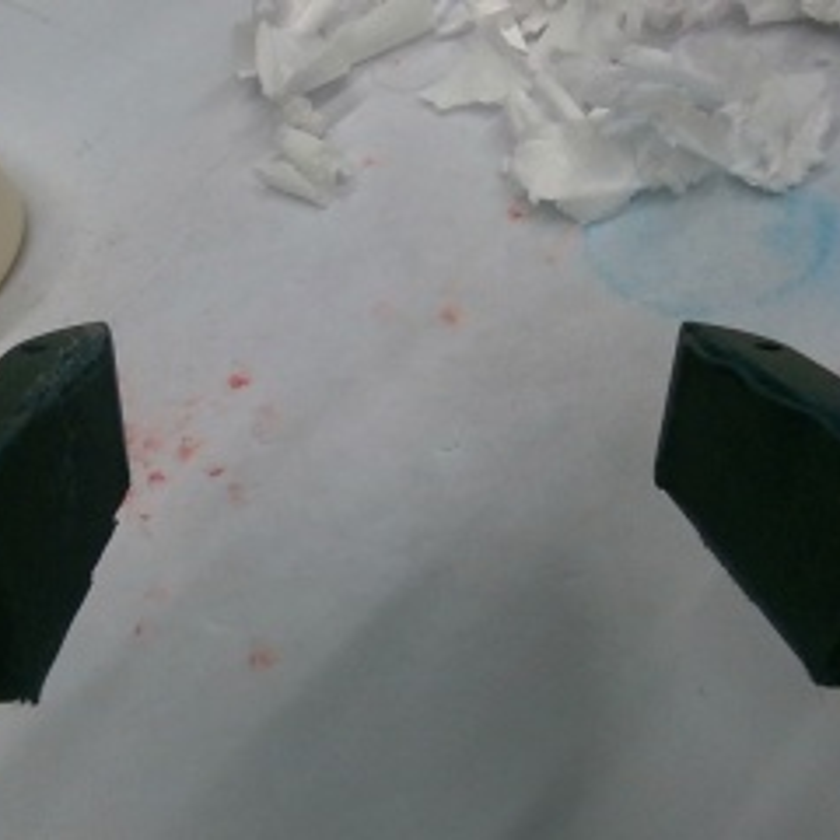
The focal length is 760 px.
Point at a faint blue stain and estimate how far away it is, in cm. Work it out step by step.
Pixel: (712, 250)
Edge pixels: (598, 275), (836, 218)
Size in pixels = √((836 - 598)² + (275 - 218)²) = 245 px
True size ≈ 4.4 cm
Depth = focal length × true size / size in pixels = 760 × 4.4 / 245 = 13.6 cm
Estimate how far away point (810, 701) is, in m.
0.104
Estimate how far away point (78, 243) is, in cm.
19.8
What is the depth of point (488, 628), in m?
0.121
